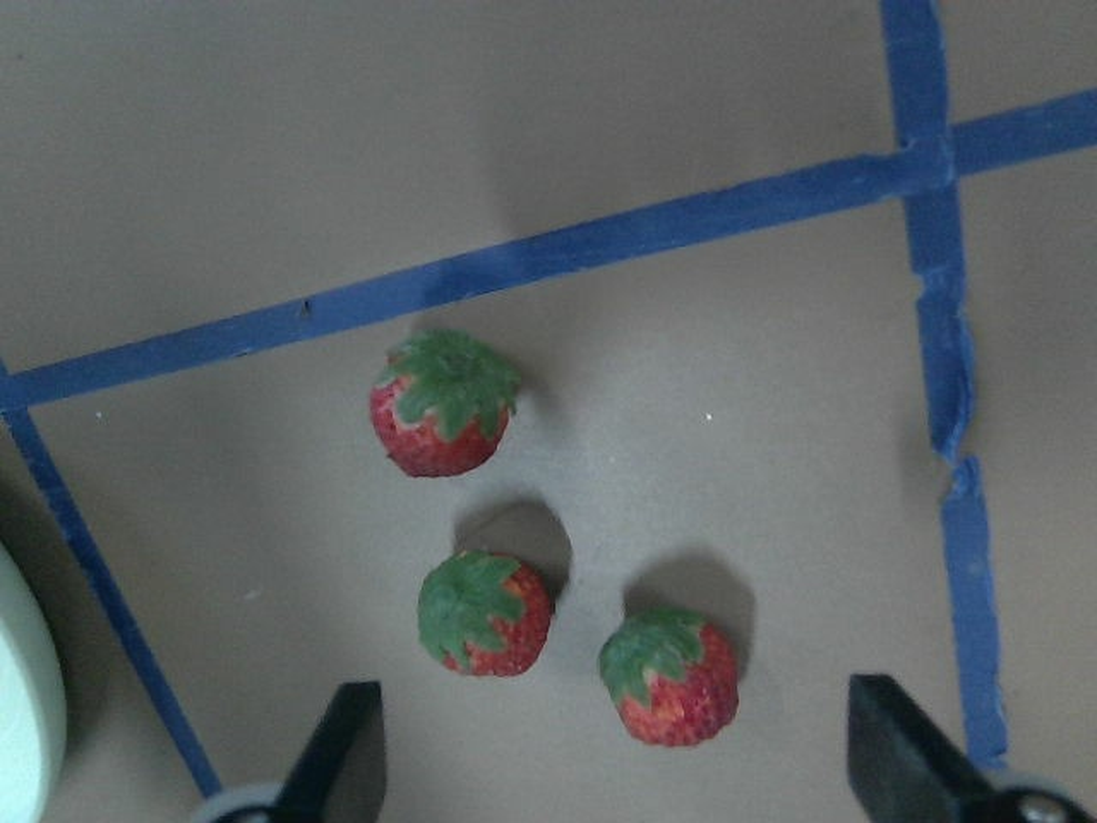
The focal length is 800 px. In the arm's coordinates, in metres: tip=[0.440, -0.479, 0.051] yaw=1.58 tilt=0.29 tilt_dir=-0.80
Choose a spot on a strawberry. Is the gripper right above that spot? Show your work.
Strawberry: pixel (443, 393)
Spot straight below the gripper: (629, 620)
Offset right in the picture ≈ -0.039 m
Offset up in the picture ≈ 0.057 m
Picture right, in the arm's axes = (cos(yaw), sin(yaw)) = (cos(1.58), sin(1.58)) = (-0.009, 1.000)
Picture up, in the arm's axes = (-sin(yaw), cos(yaw)) = (-1.000, -0.009)
Move = offset right × picture right + offset up × picture up = -0.039 × (-0.009, 1.000) + 0.057 × (-1.000, -0.009) = (-0.057, -0.040) m
Target = tip + move = (0.440, -0.479) + (-0.057, -0.040) = (0.383, -0.519) m
Distance to move = √((-0.057)² + (-0.040)²) = 0.070 m
Lined up (within 0.02 m)? 0.070 ≥ 0.02, so no
